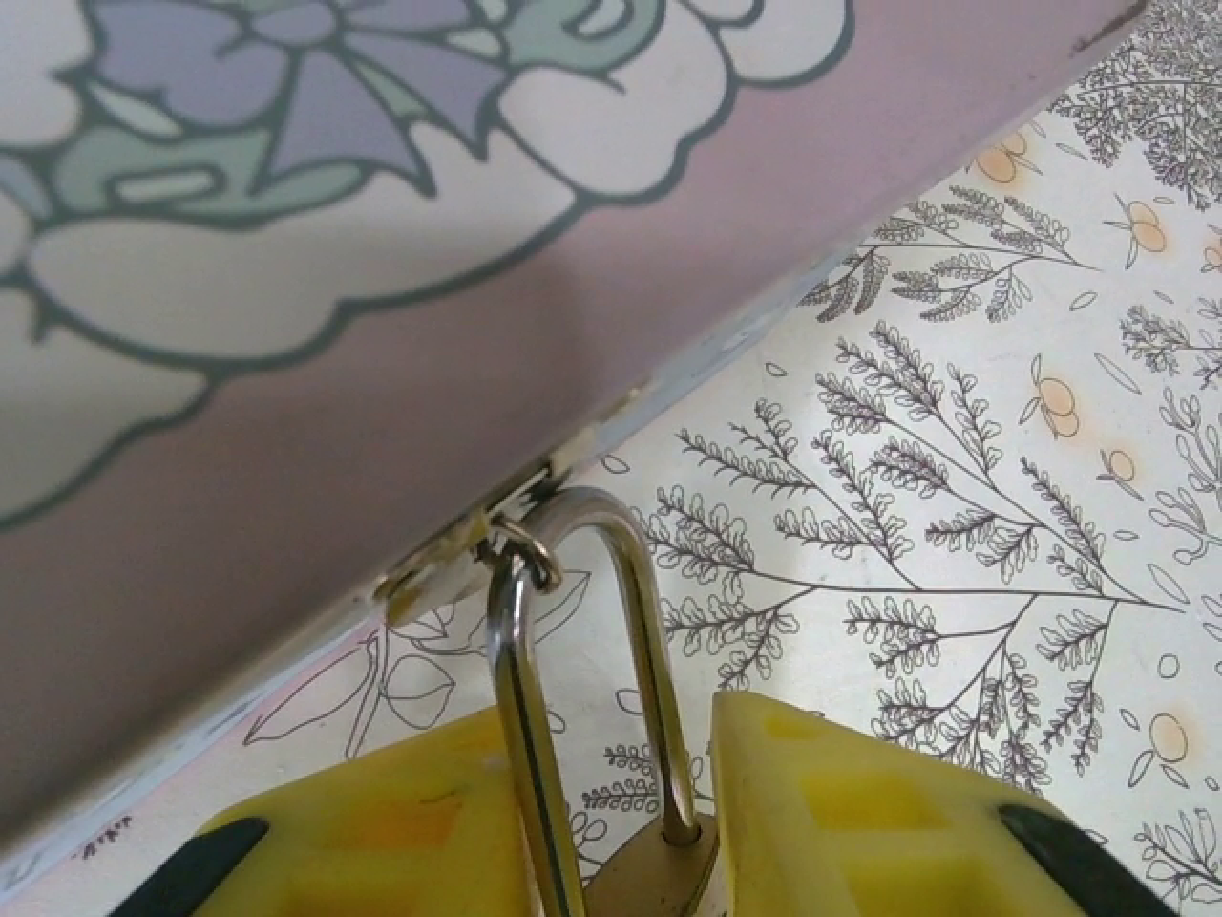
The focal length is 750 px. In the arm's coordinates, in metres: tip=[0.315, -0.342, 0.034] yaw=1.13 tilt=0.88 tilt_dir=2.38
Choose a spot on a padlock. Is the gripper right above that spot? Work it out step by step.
Padlock: at (659, 870)
Where the gripper would land: (594, 734)
Offset right in the image ~ 0.009 m
Offset up in the image ~ -0.018 m
Image right, in the arm's axes = (cos(yaw), sin(yaw)) = (cos(1.13), sin(1.13)) = (0.427, 0.904)
Image up, in the arm's axes = (-sin(yaw), cos(yaw)) = (-0.904, 0.427)
Move = offset right * image right + offset up * image up = 0.009 * (0.427, 0.904) + (-0.018) * (-0.904, 0.427) = (0.020, 0.000) m
New position = tip + move = (0.315, -0.342) + (0.020, 0.000) = (0.335, -0.342) m
Length of the move = sqrt(0.020**2 + 0.000**2) = 0.02000 m
Lined up (within 0.02 m)? 0.02000 >= 0.02, so no
